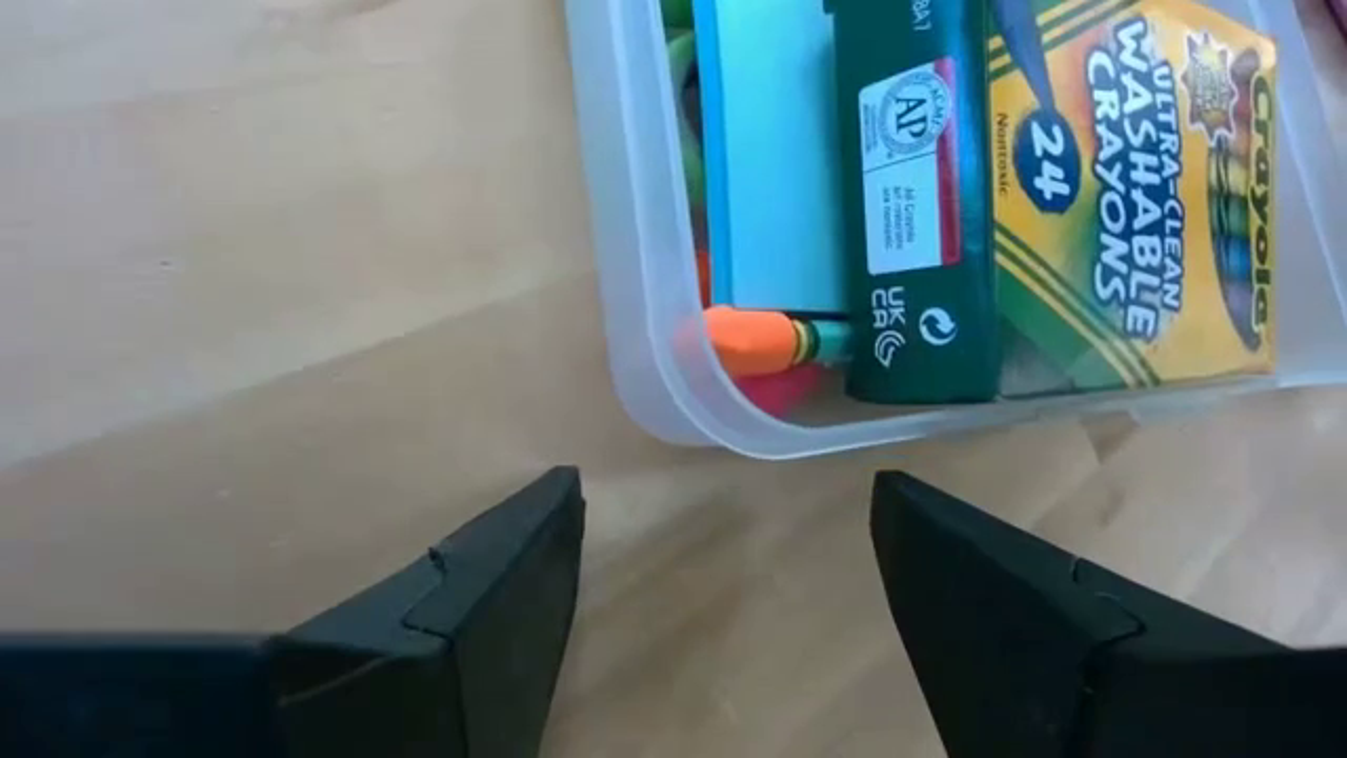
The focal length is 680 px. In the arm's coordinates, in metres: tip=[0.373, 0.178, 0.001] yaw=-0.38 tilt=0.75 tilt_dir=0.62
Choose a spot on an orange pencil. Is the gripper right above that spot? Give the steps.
Orange pencil: pixel (750, 335)
Spot straight below the gripper: (703, 509)
Error right in the picture: about 0.001 m
Error up in the picture: about 0.027 m
Picture right, in the arm's axes = (cos(yaw), sin(yaw)) = (cos(-0.38), sin(-0.38)) = (0.929, -0.371)
Picture up, in the arm's axes = (-sin(yaw), cos(yaw)) = (0.371, 0.929)
Move = error right * picture right + error up * picture up = 0.001 * (0.929, -0.371) + 0.027 * (0.371, 0.929) = (0.011, 0.025) m
Target = tip + move = (0.373, 0.178) + (0.011, 0.025) = (0.384, 0.203) m
Length of the move = sqrt(0.011^2 + 0.025^2) = 0.027 m
Lined up (within 0.02 m)? 0.027 >= 0.02, so no
